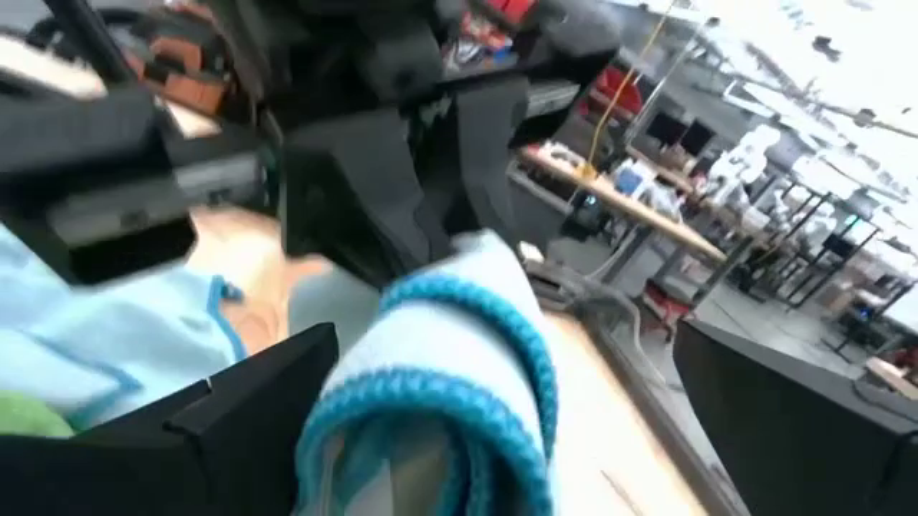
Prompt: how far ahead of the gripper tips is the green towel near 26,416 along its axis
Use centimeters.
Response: 3.6

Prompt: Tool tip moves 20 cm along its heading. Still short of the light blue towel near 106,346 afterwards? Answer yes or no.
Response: no

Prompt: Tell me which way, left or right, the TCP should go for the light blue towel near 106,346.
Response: left

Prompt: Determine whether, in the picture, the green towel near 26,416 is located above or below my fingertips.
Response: below

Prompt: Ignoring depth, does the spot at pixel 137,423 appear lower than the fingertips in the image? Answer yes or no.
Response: yes

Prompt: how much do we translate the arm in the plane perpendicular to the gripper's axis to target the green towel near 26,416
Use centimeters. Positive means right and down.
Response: (-16.3, 5.2)

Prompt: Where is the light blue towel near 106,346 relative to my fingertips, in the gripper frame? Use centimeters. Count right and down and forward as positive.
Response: (-19.6, 7.0, 11.2)

